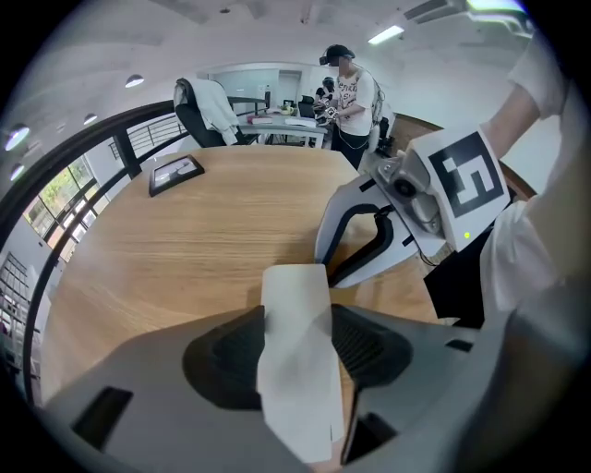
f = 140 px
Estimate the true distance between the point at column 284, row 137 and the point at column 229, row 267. 356.8 centimeters
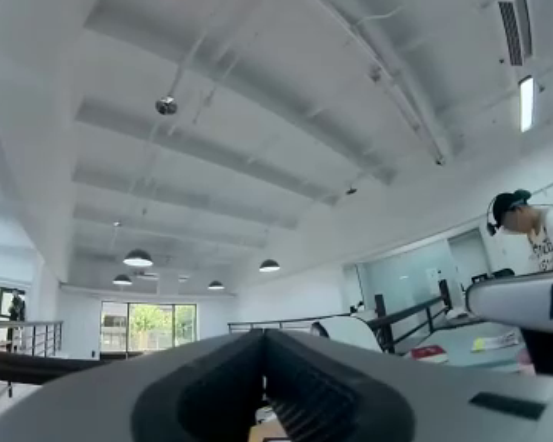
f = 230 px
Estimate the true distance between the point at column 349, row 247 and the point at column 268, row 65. 413.4 centimeters
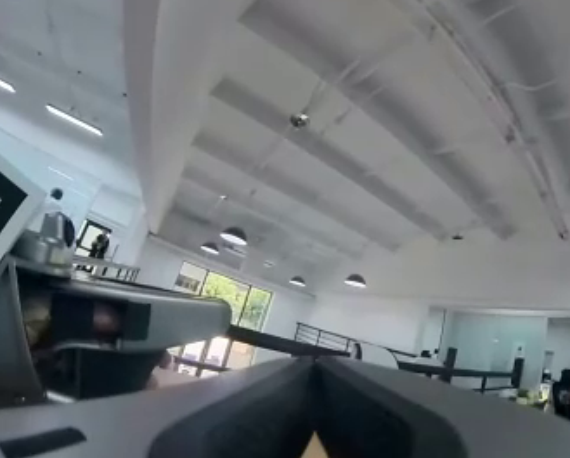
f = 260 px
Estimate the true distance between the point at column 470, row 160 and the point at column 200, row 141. 456.5 centimeters
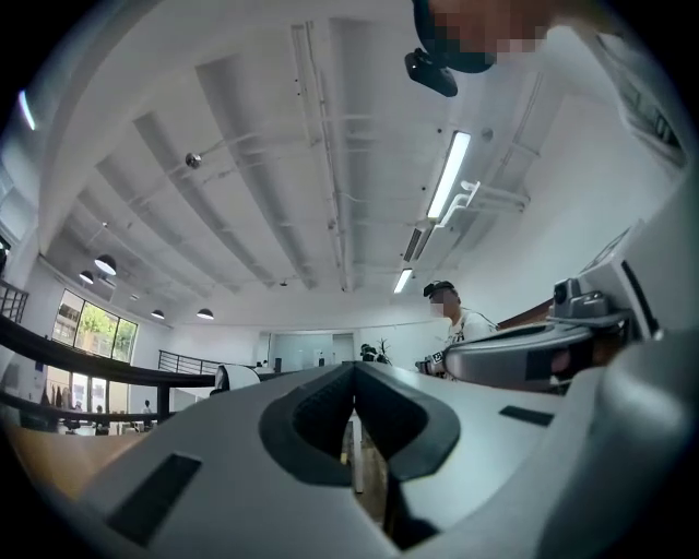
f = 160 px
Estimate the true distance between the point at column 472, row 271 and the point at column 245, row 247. 534.3 centimeters
